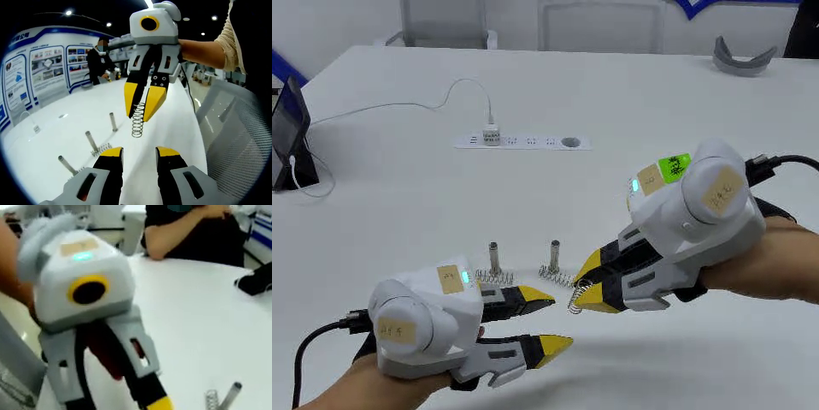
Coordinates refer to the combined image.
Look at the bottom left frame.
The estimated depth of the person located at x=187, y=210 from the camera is 69.7 cm.
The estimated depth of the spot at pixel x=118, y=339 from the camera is 17.5 cm.
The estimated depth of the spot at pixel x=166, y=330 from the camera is 38.0 cm.
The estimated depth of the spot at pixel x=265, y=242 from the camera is 326.0 cm.
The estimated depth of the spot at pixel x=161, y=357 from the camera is 32.0 cm.
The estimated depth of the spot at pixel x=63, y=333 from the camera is 17.0 cm.
